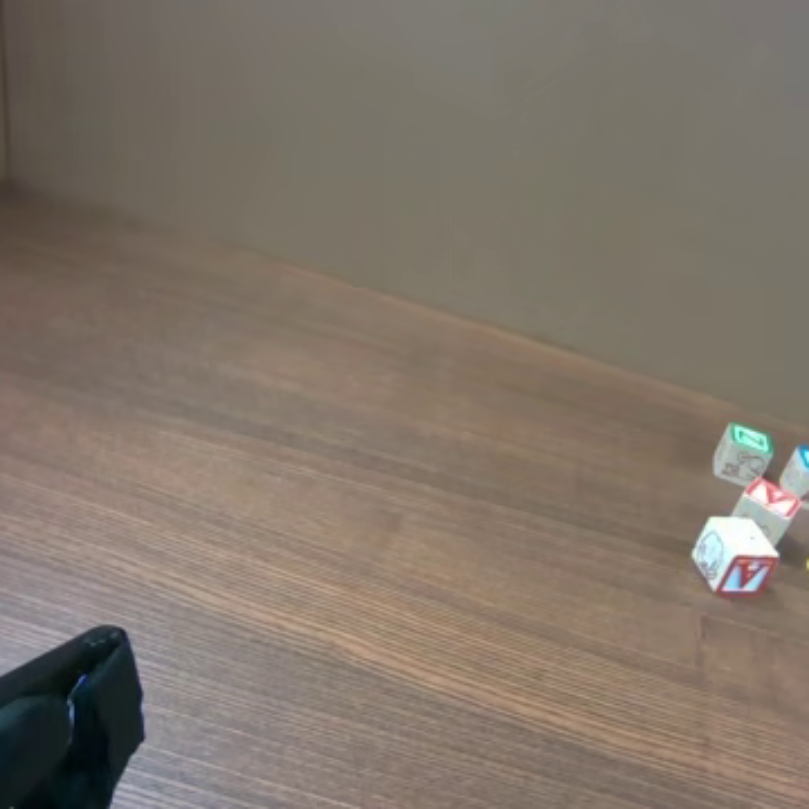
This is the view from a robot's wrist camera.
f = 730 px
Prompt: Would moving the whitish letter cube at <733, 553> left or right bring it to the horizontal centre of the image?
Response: left

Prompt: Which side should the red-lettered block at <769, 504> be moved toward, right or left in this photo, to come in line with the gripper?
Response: left

